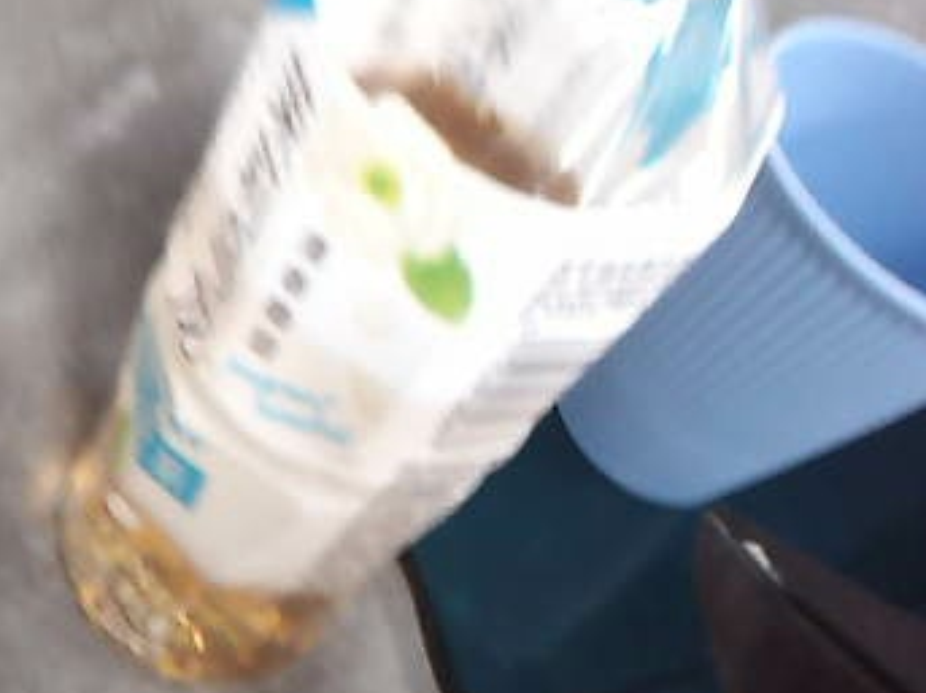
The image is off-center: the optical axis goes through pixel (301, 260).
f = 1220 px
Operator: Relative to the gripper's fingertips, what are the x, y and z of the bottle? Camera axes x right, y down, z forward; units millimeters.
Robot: 21, -47, 14
